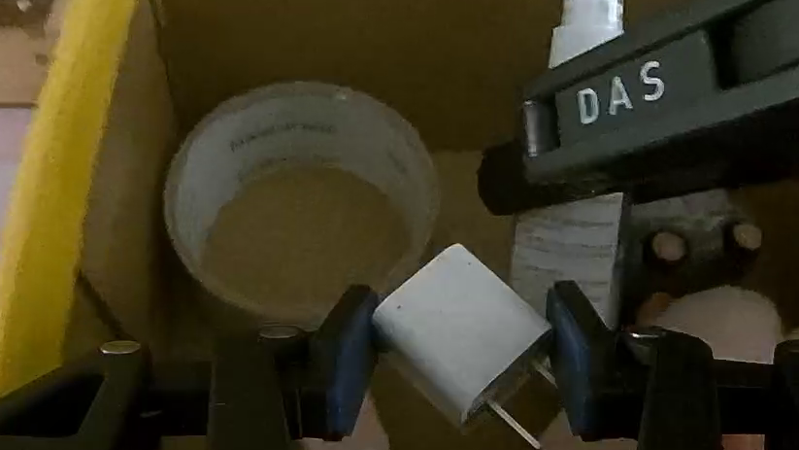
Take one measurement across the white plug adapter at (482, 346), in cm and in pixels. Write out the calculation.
Actual span ≈ 2.5 cm
Edge pixels: (433, 404), (523, 300)
Span in pixels = √((523 − 433)² + (404 − 300)²) = 138 px
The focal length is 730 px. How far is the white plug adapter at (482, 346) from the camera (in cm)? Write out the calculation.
Distance from the camera = focal length × actual span ÷ span in pixels = 730 × 2.5 ÷ 138 = 13.2 cm
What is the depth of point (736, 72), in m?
0.090
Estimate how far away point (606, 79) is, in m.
0.110
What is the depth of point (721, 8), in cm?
8.9
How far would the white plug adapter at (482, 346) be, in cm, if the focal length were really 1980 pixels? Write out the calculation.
Distance from the camera = focal length × actual span ÷ span in pixels = 1980 × 2.5 ÷ 138 = 35.9 cm
